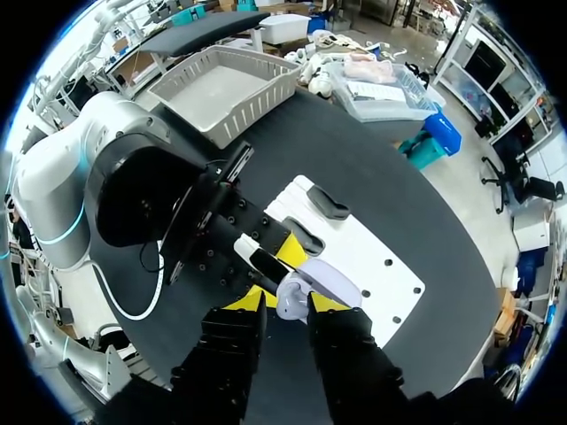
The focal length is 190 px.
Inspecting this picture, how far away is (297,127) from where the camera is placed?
1.081 feet

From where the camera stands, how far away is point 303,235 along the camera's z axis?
0.25m

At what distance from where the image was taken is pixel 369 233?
0.894 ft

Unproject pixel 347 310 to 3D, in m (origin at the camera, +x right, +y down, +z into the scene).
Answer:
(0.031, 0.046, 0.085)

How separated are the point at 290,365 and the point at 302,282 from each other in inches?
9.05

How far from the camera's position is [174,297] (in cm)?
26.7

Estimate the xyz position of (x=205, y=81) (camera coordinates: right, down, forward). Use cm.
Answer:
(-23.8, -41.0, 38.7)

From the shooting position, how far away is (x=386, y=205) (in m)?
0.29

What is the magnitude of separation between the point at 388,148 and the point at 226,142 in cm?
31.8

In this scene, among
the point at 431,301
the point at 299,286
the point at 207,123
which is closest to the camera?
the point at 299,286

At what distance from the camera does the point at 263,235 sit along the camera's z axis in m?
0.12

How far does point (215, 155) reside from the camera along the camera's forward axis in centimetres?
32.1

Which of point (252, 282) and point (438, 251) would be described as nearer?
point (252, 282)

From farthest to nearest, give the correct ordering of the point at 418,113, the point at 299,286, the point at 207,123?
the point at 418,113 > the point at 207,123 > the point at 299,286

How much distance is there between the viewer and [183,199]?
0.12m

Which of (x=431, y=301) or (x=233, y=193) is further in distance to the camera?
(x=431, y=301)

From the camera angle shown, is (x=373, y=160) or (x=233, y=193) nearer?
(x=233, y=193)

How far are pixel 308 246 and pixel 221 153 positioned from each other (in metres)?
0.24

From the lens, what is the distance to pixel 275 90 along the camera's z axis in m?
0.29

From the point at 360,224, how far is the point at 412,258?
0.392 ft

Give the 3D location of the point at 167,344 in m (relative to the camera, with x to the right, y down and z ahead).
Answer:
(-0.228, 0.235, 0.245)

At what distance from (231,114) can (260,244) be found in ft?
0.82

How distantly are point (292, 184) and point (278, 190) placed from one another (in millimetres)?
25
